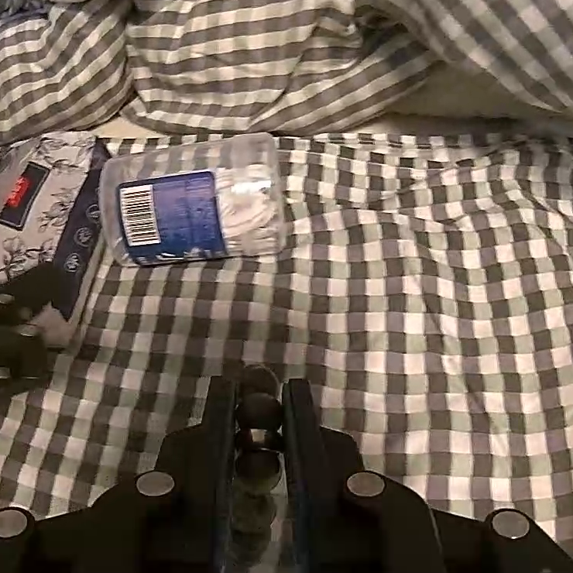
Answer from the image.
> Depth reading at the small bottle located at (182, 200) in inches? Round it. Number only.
9
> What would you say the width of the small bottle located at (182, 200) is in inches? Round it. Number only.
2
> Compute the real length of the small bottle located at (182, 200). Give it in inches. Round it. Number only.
3
